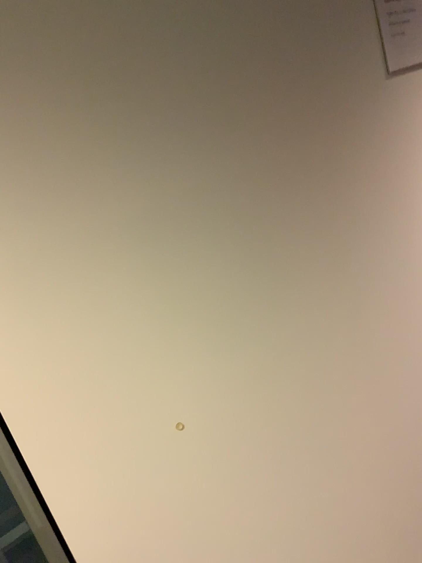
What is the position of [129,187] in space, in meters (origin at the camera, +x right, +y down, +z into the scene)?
(-0.12, -0.13, 0.71)

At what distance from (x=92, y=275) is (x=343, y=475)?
2.41 feet

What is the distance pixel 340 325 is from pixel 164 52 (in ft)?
2.10

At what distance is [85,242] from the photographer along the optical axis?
68 cm

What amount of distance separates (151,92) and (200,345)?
42 centimetres

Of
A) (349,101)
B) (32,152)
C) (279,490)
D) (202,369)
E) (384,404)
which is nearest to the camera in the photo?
(32,152)

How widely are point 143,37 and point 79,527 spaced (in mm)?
739

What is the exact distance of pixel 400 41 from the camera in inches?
42.4

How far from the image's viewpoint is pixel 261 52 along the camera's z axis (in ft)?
2.78

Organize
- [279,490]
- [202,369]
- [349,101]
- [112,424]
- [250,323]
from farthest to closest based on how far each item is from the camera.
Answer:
[349,101] → [279,490] → [250,323] → [202,369] → [112,424]

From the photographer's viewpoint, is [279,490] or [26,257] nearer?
[26,257]

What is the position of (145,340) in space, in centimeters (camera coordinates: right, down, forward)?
(-10, 10, 74)

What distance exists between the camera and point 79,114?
661 mm

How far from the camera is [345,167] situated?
3.26 feet

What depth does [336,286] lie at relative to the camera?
996 millimetres

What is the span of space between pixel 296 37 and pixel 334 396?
2.40ft

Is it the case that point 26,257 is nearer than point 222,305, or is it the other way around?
point 26,257

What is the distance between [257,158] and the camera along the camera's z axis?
2.80ft

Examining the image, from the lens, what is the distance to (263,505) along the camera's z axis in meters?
0.90

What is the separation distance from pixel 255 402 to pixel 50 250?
1.54 feet

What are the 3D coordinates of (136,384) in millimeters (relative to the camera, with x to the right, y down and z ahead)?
(-115, 172, 733)

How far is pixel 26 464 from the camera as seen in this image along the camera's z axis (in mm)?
645

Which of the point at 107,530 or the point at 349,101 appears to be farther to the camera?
the point at 349,101
